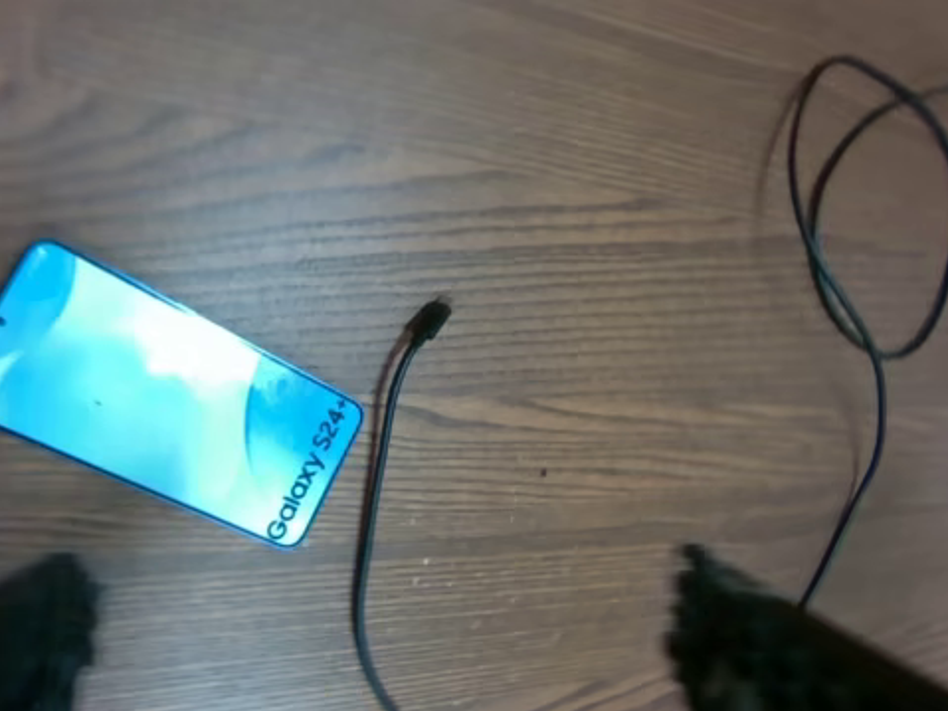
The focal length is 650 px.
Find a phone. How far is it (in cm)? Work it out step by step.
Pixel: (99, 373)
Endpoints: (118, 476), (198, 314)
Span in pixels = √((198 - 118)² + (476 - 314)²) = 181 px
Physical span ≈ 7.4 cm
Distance = focal length · physical span / span in pixels = 650 · 7.4 / 181 = 26.6 cm
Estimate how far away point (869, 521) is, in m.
0.467
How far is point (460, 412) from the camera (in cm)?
33.3
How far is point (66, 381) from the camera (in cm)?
25.4
